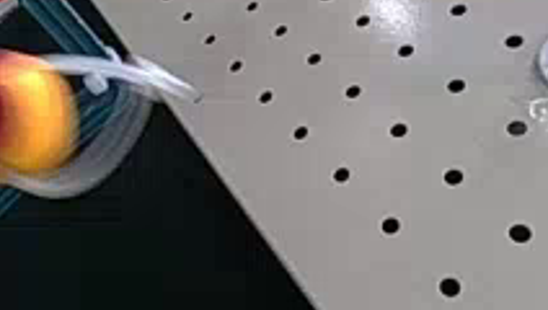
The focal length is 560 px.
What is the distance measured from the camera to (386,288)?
213 millimetres

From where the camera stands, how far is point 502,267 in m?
0.204

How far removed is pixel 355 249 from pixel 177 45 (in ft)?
0.544

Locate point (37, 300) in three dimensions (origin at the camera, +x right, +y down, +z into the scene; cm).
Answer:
(-12.3, 7.6, 28.0)

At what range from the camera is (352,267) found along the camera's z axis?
8.69 inches

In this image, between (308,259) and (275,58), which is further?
(275,58)

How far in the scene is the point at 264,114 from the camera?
273mm

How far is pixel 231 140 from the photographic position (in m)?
0.272

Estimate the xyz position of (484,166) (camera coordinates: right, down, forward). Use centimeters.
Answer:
(7.7, 0.4, 22.4)

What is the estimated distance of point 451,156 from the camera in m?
0.231

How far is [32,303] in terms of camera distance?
28.0 cm

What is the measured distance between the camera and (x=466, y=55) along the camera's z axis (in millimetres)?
252

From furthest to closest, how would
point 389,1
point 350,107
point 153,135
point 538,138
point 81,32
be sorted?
1. point 153,135
2. point 389,1
3. point 350,107
4. point 538,138
5. point 81,32

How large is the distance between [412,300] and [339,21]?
14.2 centimetres

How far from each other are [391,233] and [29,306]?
0.186 metres

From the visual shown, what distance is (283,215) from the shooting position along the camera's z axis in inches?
9.52

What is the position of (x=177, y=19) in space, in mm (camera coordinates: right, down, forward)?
(-60, -83, 336)

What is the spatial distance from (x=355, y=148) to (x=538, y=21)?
9.1cm

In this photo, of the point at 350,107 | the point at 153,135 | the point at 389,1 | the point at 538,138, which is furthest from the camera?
the point at 153,135

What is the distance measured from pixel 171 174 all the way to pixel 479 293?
15.1 cm

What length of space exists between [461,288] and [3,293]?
0.227 meters

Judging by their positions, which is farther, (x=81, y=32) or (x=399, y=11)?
(x=399, y=11)

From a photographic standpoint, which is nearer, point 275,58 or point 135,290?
point 135,290
